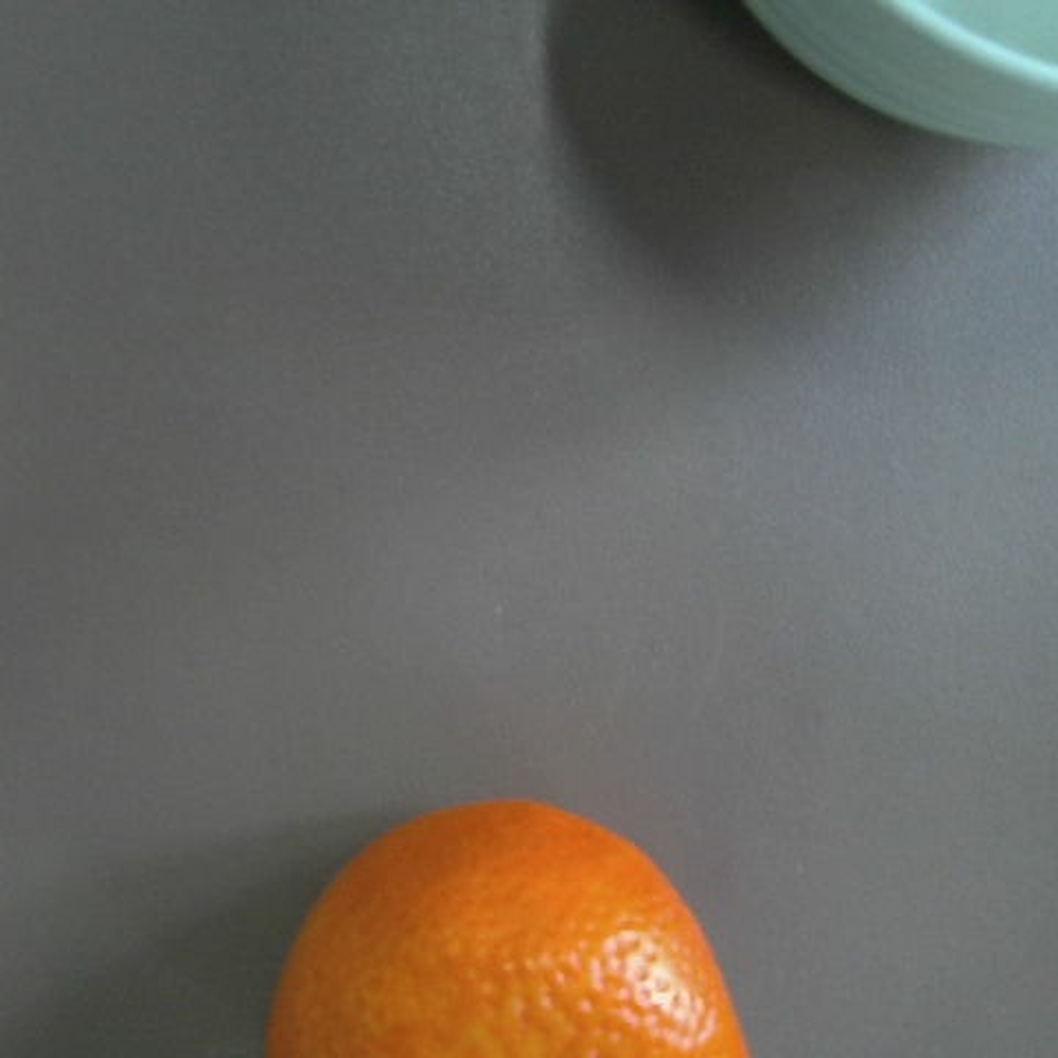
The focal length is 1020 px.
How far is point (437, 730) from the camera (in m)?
0.18
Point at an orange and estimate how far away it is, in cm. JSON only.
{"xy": [497, 926], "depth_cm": 13.5}
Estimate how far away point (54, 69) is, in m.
0.19
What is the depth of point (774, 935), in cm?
18.7
